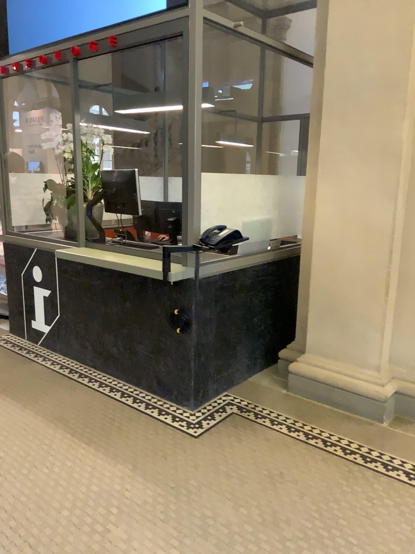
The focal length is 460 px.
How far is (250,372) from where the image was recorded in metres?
3.65

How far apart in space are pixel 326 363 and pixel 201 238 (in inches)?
51.8

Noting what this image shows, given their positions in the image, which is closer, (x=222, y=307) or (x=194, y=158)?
(x=194, y=158)

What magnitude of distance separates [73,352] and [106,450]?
1.42m

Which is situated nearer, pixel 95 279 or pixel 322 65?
pixel 322 65

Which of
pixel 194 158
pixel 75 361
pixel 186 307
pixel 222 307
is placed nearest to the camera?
pixel 194 158

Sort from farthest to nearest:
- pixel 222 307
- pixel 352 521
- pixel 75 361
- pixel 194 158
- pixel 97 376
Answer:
pixel 75 361
pixel 97 376
pixel 222 307
pixel 194 158
pixel 352 521

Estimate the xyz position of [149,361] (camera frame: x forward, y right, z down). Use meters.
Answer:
(3.34, -0.43, 0.62)

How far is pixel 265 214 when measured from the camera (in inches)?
141

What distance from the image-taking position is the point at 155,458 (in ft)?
8.49

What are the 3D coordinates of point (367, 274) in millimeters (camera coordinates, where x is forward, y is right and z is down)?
(3016, 1042, -3)

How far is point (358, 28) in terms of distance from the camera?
9.30ft

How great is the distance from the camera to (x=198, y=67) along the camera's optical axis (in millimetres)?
2730

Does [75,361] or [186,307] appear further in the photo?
[75,361]

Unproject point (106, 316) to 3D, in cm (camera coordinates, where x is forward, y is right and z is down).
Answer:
(358, -80, 32)

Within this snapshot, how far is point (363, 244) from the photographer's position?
3000 millimetres

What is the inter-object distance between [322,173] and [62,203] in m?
2.32

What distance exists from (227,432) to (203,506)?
0.68 m

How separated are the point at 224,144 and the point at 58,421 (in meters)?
2.35

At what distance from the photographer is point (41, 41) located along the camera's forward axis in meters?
3.58

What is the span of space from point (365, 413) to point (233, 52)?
110 inches

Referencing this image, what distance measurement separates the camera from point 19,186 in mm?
4414

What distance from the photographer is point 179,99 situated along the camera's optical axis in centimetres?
327
